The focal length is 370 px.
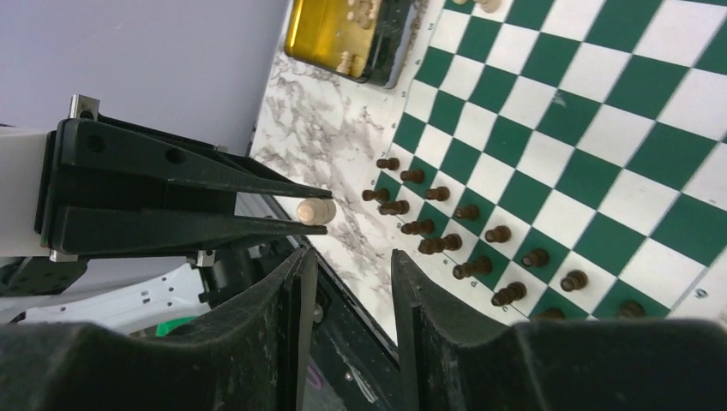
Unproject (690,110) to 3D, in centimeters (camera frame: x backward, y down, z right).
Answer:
(-24.4, -6.5, 21.5)

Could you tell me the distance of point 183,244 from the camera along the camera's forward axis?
186 millimetres

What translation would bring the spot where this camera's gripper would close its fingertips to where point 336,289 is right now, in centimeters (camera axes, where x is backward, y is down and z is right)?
(-37.8, 9.7, -3.6)

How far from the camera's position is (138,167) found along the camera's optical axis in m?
0.174

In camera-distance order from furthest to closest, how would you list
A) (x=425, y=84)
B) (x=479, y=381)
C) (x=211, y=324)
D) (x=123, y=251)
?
(x=425, y=84) → (x=123, y=251) → (x=211, y=324) → (x=479, y=381)

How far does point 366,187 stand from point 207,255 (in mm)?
264

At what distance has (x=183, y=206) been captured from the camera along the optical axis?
0.684ft

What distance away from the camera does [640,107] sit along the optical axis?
26.3 centimetres

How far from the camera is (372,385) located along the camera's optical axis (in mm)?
481

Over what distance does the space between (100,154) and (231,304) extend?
0.410 feet

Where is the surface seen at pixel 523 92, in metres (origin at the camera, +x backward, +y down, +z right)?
(-0.322, -0.100, 0.137)

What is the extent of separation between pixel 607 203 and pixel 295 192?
236 mm

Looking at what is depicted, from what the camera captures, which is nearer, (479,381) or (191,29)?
(479,381)

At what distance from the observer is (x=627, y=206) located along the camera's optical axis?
0.272 meters

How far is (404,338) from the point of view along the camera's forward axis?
98 mm

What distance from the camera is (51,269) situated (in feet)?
0.881

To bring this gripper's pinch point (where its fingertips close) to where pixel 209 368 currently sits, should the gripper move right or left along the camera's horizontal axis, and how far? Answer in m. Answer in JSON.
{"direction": "left", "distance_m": 0.016}

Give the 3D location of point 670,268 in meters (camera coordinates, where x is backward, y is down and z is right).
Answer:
(-0.255, 0.042, 0.212)

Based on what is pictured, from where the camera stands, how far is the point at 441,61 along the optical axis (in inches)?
15.05

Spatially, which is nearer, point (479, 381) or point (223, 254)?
point (479, 381)

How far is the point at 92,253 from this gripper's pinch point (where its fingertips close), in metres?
0.121

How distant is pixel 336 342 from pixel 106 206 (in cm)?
40.8

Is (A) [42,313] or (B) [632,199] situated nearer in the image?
(B) [632,199]

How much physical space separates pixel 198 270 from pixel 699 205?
1.669 feet

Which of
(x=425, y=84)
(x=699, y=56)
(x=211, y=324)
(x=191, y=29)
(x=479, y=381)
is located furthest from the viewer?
(x=191, y=29)

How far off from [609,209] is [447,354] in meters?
0.292

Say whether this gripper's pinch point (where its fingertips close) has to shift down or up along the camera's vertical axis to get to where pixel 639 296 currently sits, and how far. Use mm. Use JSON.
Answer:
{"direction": "down", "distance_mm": 46}
